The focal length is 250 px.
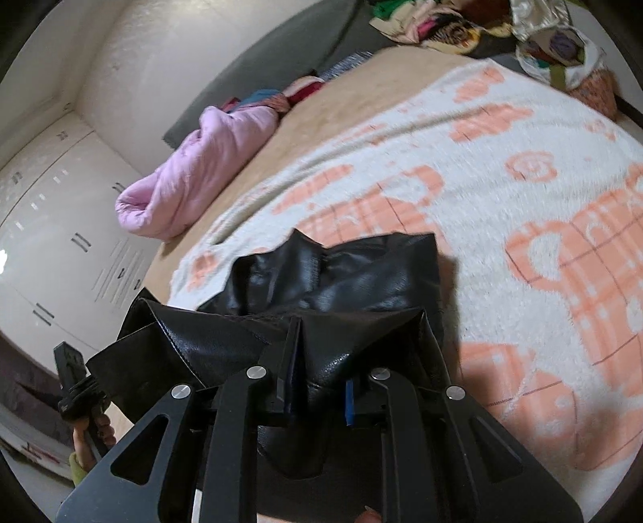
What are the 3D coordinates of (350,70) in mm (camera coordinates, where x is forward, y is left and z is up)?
(1181, -190, 1209)

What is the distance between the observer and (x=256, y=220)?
0.510 m

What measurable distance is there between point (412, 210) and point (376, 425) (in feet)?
0.799

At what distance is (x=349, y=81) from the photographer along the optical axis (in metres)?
0.941

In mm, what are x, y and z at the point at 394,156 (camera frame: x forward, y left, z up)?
(344, -115, 166)

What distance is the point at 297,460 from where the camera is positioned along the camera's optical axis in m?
0.077

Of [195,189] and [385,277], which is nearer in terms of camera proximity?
[385,277]

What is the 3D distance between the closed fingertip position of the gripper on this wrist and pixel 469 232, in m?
0.168

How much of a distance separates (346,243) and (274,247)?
16.2 cm

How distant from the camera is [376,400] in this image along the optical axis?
6.9 cm

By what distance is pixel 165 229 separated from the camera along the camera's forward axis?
3.361ft

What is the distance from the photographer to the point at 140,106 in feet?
5.305

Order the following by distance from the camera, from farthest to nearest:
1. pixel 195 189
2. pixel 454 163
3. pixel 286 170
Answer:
1. pixel 195 189
2. pixel 286 170
3. pixel 454 163

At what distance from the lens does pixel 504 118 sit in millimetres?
234

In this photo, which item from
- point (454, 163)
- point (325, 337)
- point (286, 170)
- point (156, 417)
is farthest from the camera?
point (286, 170)

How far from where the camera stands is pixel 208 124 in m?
0.892

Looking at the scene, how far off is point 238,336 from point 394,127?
425 mm

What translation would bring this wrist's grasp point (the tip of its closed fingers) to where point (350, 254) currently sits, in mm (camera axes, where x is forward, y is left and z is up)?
(131, -32, 47)

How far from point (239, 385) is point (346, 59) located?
1878mm

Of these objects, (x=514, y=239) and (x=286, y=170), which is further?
(x=286, y=170)

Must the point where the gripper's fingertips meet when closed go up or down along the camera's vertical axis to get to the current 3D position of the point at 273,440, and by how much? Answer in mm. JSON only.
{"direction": "down", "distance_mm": 36}

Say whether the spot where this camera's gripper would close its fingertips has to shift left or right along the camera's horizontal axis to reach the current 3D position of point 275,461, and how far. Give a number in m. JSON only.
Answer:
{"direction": "left", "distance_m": 0.020}

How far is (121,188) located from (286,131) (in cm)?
229.4

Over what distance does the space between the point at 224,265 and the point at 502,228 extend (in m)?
0.478

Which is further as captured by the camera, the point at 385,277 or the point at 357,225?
the point at 357,225

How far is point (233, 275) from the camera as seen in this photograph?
362 mm

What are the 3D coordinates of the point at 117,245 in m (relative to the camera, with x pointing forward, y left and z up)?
(1.820, 1.997, 0.180)
